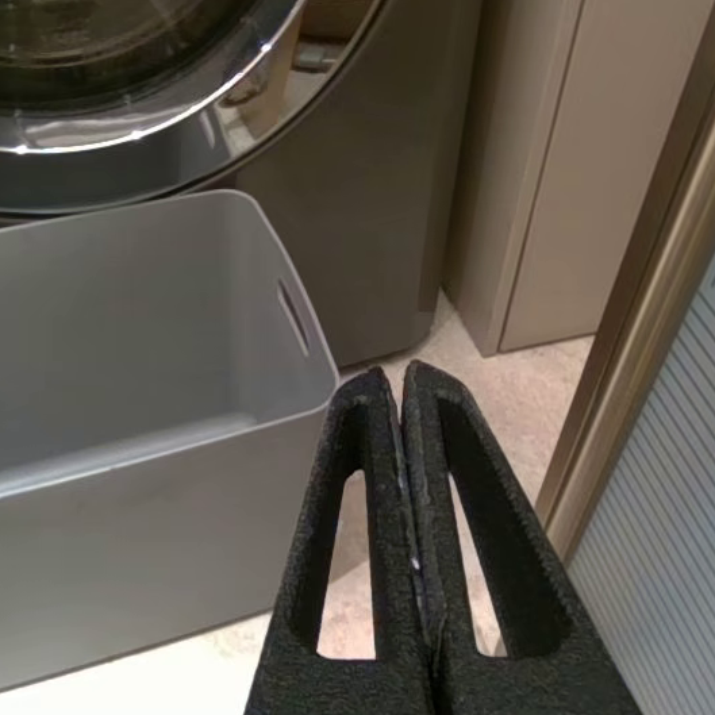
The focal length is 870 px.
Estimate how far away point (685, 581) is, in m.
0.540
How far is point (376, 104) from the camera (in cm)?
71.4
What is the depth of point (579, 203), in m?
0.832
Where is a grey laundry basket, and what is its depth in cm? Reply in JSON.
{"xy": [60, 387], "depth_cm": 81.9}
